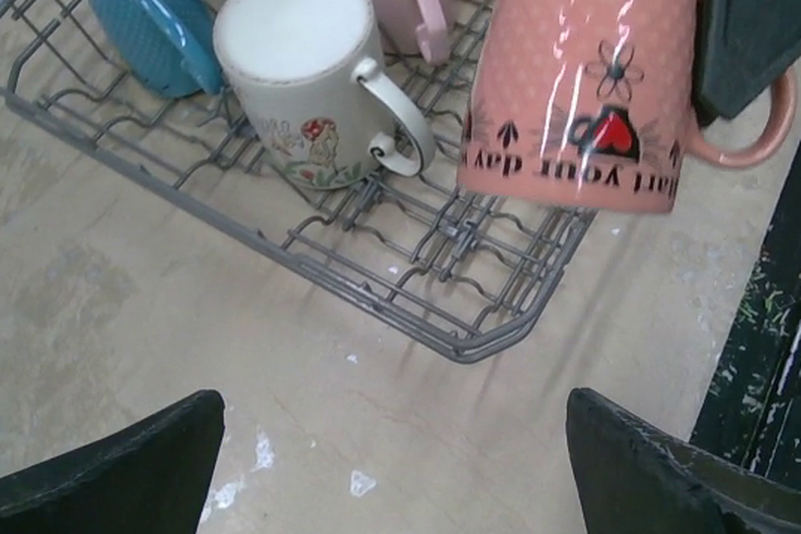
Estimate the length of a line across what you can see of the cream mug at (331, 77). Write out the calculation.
Actual size ≈ 9.5 cm
Edges: (248, 116), (382, 54)
Apparent size = √((382 − 248)² + (116 − 54)²) = 148 px
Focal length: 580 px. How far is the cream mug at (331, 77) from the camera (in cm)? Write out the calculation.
Depth = focal length × actual size / apparent size = 580 × 9.5 / 148 = 37.2 cm
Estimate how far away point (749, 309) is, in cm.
40.0
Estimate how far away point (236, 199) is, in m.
0.457
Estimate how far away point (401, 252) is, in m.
0.430
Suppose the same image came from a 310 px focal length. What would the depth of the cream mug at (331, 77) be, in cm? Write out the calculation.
Depth = focal length × actual size / apparent size = 310 × 9.5 / 148 = 19.9 cm
